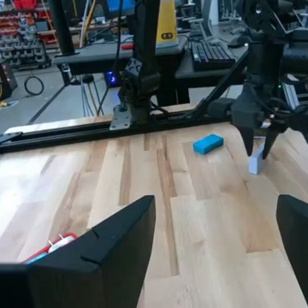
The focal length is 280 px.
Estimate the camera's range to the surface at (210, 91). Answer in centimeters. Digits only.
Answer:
99.6
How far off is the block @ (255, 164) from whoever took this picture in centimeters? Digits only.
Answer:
47.4
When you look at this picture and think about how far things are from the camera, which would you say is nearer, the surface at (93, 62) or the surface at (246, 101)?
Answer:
surface at (246, 101)
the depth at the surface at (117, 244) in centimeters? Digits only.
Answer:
6.8
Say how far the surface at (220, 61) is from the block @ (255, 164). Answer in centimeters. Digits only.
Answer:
58.4
